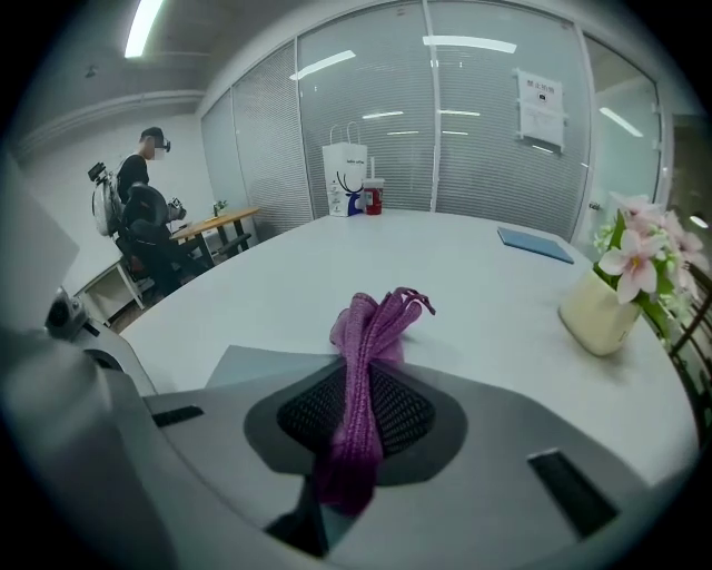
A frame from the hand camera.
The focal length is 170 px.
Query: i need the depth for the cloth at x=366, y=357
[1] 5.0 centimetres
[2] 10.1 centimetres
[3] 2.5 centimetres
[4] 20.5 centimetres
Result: 2
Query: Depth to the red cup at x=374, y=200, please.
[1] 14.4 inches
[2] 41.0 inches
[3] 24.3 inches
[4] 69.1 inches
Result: 3
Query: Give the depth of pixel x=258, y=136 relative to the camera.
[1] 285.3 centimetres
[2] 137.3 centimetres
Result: 2
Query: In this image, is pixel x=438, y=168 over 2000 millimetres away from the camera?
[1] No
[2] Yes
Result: 1
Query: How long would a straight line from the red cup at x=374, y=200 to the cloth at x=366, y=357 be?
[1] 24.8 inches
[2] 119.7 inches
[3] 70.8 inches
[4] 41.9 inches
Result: 1
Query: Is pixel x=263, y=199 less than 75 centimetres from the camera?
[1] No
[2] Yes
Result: 1
